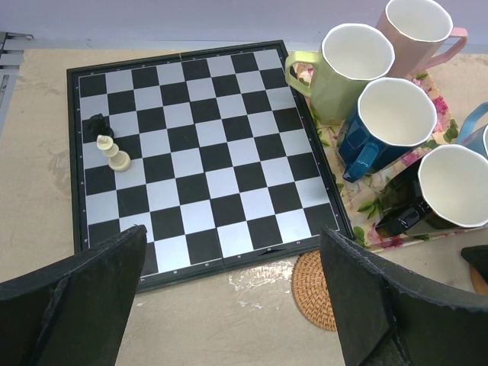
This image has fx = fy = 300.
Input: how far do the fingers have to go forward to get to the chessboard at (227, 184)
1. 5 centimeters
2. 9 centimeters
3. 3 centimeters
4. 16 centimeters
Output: 4.
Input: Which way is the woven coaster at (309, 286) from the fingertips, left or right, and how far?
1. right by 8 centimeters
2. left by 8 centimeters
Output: 1.
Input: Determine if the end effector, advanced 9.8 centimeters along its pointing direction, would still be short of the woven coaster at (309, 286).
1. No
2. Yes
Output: 1.
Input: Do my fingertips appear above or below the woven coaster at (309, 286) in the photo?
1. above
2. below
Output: 1.
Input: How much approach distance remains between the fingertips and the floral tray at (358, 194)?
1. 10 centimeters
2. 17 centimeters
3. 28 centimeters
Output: 2.
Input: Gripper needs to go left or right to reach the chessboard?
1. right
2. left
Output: 2.
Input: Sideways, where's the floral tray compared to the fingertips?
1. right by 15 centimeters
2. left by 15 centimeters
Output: 1.
